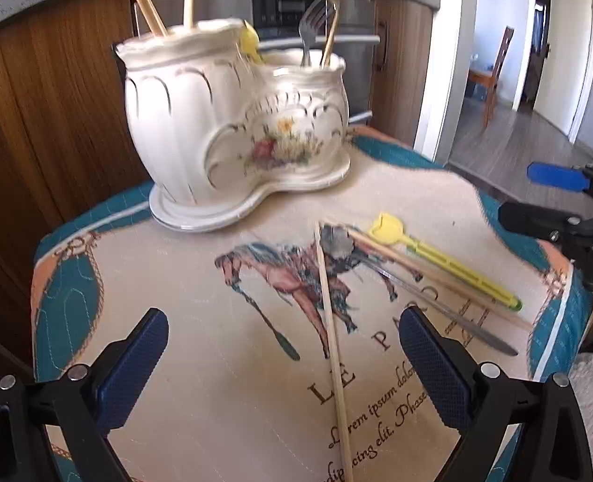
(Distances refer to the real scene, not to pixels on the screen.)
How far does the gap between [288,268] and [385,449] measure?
13.4 centimetres

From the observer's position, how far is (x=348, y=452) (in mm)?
116

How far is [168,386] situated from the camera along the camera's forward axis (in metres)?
0.138

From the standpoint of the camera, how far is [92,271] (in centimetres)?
18.6

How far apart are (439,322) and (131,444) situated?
0.201 meters

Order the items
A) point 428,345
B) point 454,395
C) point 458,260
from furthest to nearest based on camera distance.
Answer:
1. point 458,260
2. point 428,345
3. point 454,395

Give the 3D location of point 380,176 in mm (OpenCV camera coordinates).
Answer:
(86, -65, 282)

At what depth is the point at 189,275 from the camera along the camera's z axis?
0.195 meters

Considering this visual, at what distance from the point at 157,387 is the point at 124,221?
0.156 m

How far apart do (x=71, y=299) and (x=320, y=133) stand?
229mm

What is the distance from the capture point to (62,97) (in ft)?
0.806

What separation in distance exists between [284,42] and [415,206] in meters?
0.362

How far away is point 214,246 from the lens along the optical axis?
0.214 m

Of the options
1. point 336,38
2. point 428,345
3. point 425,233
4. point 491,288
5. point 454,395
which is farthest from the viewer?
point 336,38

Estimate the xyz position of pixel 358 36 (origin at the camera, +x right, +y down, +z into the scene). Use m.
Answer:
(0.146, -0.450, 0.513)

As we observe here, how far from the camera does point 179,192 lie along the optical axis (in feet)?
0.615

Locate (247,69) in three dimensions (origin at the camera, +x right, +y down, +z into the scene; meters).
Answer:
(-0.030, -0.109, 0.159)

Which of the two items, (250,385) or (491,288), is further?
(491,288)

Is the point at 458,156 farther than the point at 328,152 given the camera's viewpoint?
Yes

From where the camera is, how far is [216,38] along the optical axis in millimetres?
126

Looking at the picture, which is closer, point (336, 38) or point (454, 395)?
point (454, 395)

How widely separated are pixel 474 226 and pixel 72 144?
19.23 inches

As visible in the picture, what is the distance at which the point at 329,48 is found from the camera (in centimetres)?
20.3
